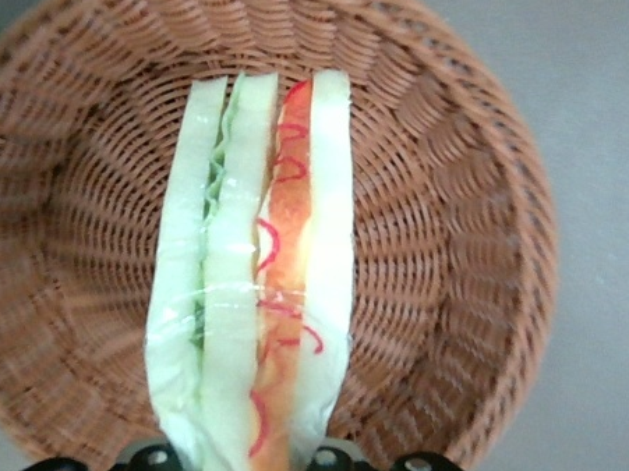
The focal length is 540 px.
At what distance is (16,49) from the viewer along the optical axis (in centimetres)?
22.5

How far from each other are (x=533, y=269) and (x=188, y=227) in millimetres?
163

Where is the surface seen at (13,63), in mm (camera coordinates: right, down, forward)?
(-130, -74, 226)

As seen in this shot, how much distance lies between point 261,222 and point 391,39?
5.01 inches

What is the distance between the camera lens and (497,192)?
24.0 centimetres

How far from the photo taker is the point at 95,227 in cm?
28.9

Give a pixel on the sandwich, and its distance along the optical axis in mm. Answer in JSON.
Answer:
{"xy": [255, 304], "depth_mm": 125}

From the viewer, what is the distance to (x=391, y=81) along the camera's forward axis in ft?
0.81

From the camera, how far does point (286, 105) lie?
5.83 inches

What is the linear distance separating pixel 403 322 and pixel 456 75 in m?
0.13

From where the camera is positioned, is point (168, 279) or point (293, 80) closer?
point (168, 279)

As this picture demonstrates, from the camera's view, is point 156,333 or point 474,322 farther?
point 474,322

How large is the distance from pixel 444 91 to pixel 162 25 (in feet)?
0.42

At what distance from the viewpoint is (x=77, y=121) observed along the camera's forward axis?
10.74 inches

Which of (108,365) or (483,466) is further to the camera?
(483,466)

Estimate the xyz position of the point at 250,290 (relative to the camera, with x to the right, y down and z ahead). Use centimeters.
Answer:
(-1.5, 1.3, 12.6)

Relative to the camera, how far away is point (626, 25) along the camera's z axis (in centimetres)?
26.8

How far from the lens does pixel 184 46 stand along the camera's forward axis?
0.26 metres
